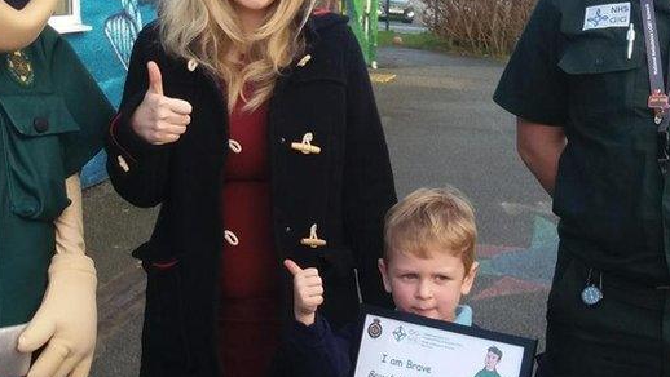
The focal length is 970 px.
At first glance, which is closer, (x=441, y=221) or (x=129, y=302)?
(x=441, y=221)

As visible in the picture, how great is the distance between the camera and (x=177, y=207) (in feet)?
7.81

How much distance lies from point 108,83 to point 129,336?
3.44 meters

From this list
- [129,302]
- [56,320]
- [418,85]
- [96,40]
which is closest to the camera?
[56,320]

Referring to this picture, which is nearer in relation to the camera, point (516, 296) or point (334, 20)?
point (334, 20)

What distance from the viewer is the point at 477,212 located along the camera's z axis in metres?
7.36

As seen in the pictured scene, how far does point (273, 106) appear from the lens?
2.33 metres

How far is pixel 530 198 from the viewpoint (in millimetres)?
7949

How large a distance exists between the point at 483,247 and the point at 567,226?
4030mm

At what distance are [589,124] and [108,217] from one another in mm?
4990

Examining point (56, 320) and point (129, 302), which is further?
point (129, 302)

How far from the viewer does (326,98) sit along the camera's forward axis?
7.79ft

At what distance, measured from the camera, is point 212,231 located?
92.5 inches

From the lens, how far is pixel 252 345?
8.03ft

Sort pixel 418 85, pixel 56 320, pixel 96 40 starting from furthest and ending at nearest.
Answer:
pixel 418 85
pixel 96 40
pixel 56 320

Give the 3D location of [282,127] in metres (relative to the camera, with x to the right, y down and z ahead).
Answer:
(-0.13, -0.15, 2.33)

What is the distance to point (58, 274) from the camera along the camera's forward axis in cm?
228

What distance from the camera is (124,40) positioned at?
7.90m

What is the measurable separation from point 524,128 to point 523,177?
609 centimetres

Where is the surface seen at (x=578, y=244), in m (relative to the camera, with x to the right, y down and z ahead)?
(0.61, 0.14, 2.46)

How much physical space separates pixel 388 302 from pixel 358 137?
1.42 feet

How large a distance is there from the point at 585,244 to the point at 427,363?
19.7 inches

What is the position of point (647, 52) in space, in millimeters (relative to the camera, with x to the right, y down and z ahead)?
(738, -324, 2315)
